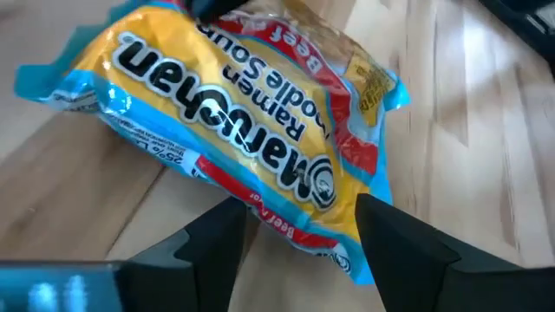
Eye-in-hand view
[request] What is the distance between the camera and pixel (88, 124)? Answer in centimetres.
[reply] Close to 10.4 cm.
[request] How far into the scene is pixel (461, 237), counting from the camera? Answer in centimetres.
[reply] It's roughly 17.4 cm from the lens.
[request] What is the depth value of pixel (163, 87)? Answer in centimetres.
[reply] The camera is 8.9 cm from pixel (163, 87).
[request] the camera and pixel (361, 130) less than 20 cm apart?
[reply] Yes
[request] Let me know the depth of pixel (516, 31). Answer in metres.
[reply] Estimated at 0.413 m.
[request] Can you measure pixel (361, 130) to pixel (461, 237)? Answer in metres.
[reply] approx 0.108 m
